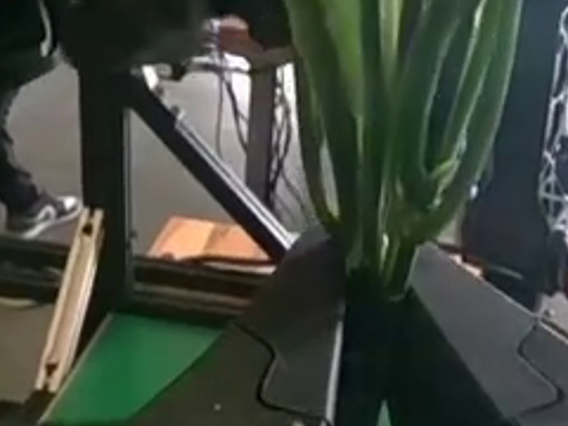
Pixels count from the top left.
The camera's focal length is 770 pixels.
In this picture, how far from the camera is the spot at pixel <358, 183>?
9.1 cm
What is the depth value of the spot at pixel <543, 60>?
52.3 cm
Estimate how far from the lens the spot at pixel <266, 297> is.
8.3 cm
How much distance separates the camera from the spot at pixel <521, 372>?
6.7 cm
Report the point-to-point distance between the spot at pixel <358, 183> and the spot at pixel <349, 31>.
1.8 cm
